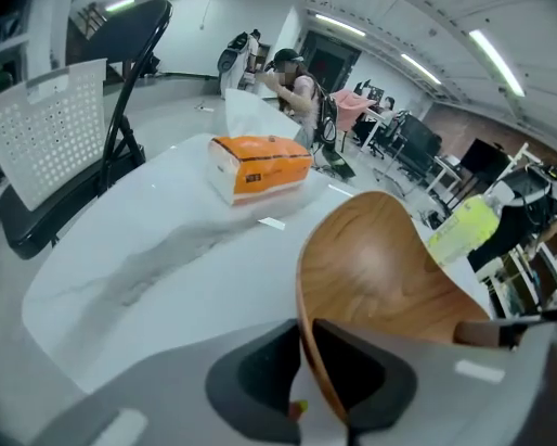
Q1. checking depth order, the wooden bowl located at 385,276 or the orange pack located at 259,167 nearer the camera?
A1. the wooden bowl

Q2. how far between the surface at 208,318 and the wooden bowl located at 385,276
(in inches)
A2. 7.2 inches

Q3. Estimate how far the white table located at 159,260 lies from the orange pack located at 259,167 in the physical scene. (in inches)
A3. 6.6 inches

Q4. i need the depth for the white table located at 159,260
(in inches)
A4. 6.2 inches

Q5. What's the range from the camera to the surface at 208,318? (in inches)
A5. 5.3 inches

